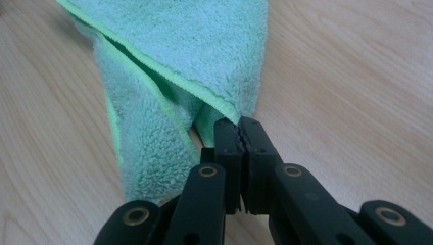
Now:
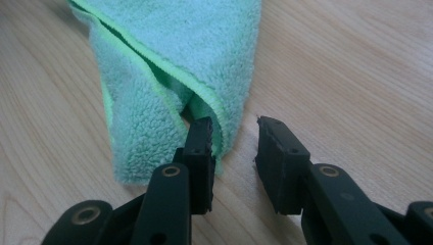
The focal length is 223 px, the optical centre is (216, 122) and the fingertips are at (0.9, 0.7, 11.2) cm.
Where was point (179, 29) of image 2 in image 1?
[187, 45]
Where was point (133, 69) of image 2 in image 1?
[141, 89]
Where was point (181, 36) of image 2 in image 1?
[191, 52]
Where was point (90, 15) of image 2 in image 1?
[94, 30]
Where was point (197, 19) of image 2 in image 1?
[206, 37]
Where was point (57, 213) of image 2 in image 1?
[59, 236]
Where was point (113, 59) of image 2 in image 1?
[120, 76]
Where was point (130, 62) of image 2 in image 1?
[137, 81]
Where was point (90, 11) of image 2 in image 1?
[92, 25]
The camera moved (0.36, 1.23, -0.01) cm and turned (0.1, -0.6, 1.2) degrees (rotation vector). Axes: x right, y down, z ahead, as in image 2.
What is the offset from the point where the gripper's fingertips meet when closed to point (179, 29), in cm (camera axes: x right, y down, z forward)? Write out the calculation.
In image 1: (187, 45)
Lens distortion: small, but there's too little parallax to triangulate reliably
Depth by eye ≈ 12.7 cm
Right of the camera = (x − centre x) × depth ÷ focal length = (179 − 216) × 12.7 ÷ 223 = -2.1 cm
Down from the camera = (y − centre y) × depth ÷ focal length = (29 − 122) × 12.7 ÷ 223 = -5.3 cm
From the fingertips = (right, down, depth) − fingertips = (-2.1, -5.3, 12.7) − (0.9, 0.7, 11.2) = (-3.0, -6.0, 1.5) cm
Between the fingers? no
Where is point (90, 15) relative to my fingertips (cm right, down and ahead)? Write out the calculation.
In image 1: (94, 30)
Lens distortion: small
With the camera's turn undone = (94, 30) rotated by (-0.1, 0.6, -1.2) degrees = (95, 34)
Parallax in y = 34 − 15 = 19 px
Pixels from centre = 34 − 122 = -88 px
Depth = (focal length × move down − pixels from centre × move ahead) ÷ parallax = (223 × 1.23 − (-88) × (-0.01)) ÷ 19 = (274.29 − 0.88) ÷ 19 = 273.41 ÷ 19 = 14.4 cm
Right of the camera = (x − centre x) × depth ÷ focal length = (90 − 216) × 14.4 ÷ 223 = -8.1 cm
Down from the camera = (y − centre y) × depth ÷ focal length = (15 − 122) × 14.4 ÷ 223 = -6.9 cm
From the fingertips = (right, down, depth) − fingertips = (-8.1, -6.9, 14.4) − (0.9, 0.7, 11.2) = (-9.0, -7.6, 3.2) cm
Between the fingers? no
